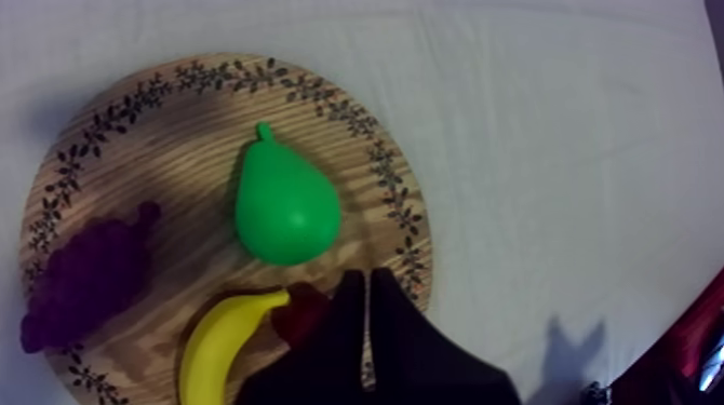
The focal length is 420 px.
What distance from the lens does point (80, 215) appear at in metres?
0.249

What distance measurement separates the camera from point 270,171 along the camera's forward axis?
0.266 metres

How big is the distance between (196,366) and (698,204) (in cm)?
82.7

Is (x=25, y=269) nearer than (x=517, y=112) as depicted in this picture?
Yes

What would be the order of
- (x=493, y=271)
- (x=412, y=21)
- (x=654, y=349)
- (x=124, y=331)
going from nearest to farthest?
(x=124, y=331), (x=412, y=21), (x=493, y=271), (x=654, y=349)

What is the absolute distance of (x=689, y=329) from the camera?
0.568 metres

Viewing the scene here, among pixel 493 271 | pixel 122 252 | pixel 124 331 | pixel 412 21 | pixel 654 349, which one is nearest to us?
pixel 122 252

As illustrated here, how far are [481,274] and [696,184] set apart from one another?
555mm

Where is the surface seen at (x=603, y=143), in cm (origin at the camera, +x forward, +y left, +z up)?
(46.7, -30.9, 7.7)

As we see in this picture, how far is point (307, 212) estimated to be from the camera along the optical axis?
25.9 cm

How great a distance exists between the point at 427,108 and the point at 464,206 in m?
0.096

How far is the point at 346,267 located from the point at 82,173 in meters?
0.217

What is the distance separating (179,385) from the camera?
0.260 metres

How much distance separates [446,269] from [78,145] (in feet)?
1.063

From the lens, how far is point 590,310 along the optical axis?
0.464 metres

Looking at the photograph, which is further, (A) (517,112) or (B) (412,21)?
(A) (517,112)

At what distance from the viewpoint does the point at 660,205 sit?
0.532m

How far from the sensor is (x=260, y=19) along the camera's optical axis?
30.4 centimetres

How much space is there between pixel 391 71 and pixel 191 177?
188mm

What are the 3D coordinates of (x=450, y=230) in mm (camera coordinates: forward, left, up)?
(376, -80, -26)

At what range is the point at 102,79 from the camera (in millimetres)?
258

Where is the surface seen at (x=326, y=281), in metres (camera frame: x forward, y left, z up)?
(0.328, 0.028, -0.063)

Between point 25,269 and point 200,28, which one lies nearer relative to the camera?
point 25,269
